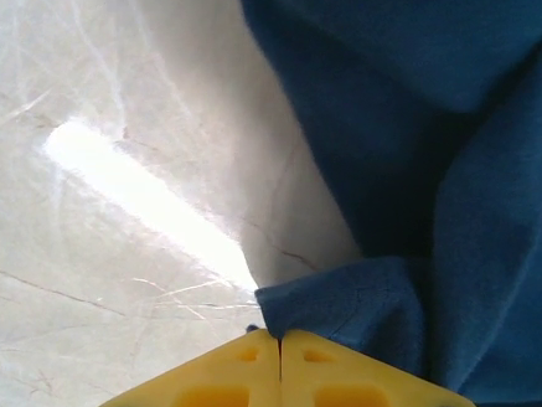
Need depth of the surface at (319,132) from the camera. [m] 0.118 m or so.
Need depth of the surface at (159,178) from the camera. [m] 0.120 m or so.
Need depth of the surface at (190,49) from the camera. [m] 0.102 m or so.
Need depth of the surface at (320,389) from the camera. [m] 0.071 m or so.
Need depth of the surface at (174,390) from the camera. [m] 0.070 m or so.
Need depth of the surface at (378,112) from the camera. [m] 0.119 m or so.
